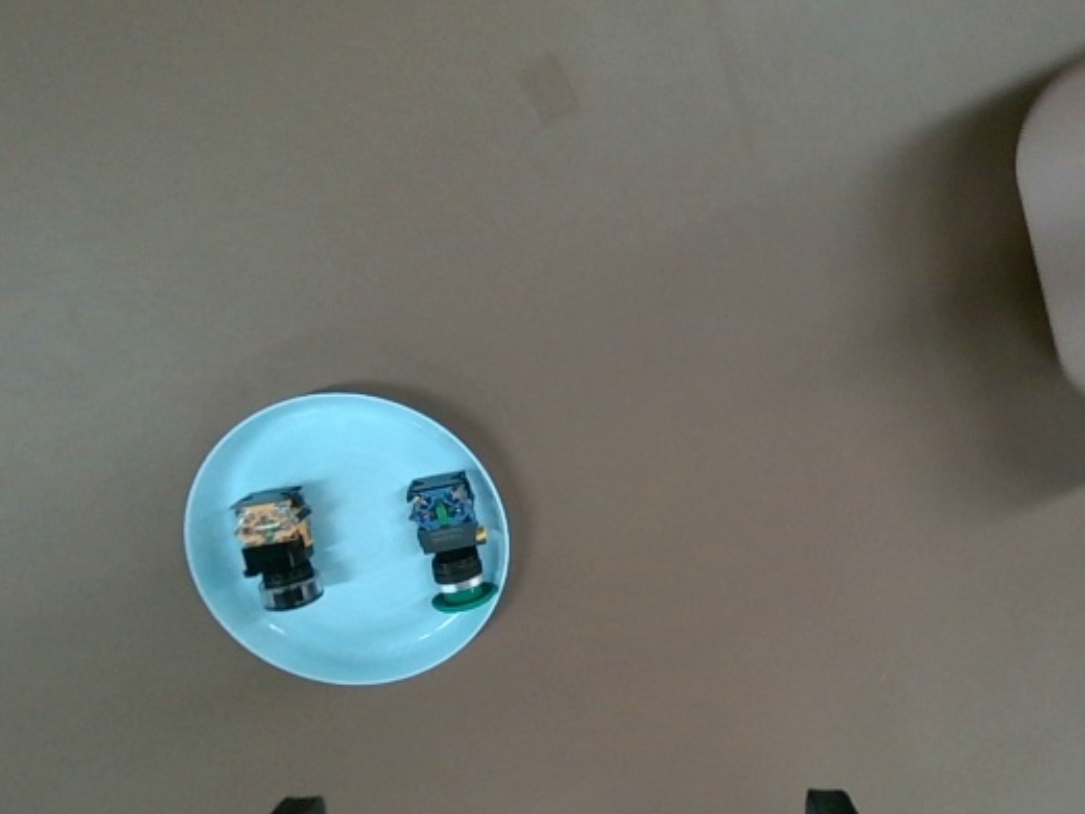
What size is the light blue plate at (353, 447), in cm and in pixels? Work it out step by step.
True size ≈ 18.5 cm
Edges: (184, 539), (508, 539)
Size in the image = 508 − 184 = 324 px
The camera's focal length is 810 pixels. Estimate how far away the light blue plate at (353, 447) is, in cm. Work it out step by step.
Depth = focal length × true size ÷ size in the image = 810 × 18.5 ÷ 324 = 46.2 cm
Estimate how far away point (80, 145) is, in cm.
40.8
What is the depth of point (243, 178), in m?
0.421
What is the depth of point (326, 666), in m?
0.501
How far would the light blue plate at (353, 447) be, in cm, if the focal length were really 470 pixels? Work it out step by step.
Depth = focal length × true size ÷ size in the image = 470 × 18.5 ÷ 324 = 26.8 cm
